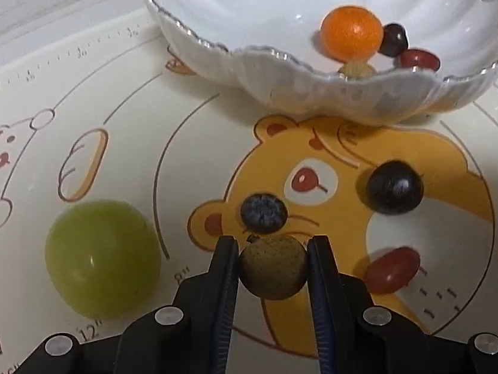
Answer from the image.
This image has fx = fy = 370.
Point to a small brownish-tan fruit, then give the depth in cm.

(274, 266), 11.0 centimeters

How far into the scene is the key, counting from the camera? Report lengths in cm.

I can't tell, because I don't see any key.

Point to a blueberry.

(263, 211)

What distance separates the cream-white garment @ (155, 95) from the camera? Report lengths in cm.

This image doesn't seem to have a cream-white garment in it.

